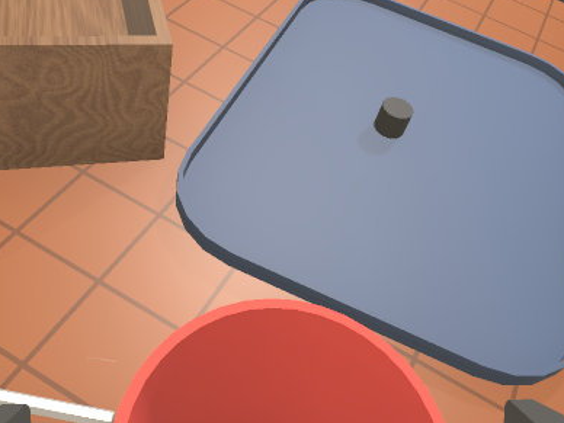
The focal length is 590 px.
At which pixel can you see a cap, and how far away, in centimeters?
(393, 117), 35.1 centimeters

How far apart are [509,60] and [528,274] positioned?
0.657 ft

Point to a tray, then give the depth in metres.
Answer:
(412, 208), 0.331 metres

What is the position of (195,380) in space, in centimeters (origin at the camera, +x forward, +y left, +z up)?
(17.7, 2.6, -5.0)

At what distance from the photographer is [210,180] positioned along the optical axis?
0.313 m

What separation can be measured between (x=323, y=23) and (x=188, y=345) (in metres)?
0.323

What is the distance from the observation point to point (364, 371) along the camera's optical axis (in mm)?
174

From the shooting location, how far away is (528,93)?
42.5 cm

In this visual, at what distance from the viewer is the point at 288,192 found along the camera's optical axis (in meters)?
0.320

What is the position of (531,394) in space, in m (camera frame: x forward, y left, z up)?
(0.277, -0.115, -0.084)

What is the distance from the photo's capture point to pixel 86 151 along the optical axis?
0.300 metres

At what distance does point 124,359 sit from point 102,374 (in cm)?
1.0

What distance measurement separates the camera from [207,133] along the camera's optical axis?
0.325m

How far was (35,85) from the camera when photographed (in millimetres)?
259

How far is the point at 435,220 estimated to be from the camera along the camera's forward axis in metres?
0.329
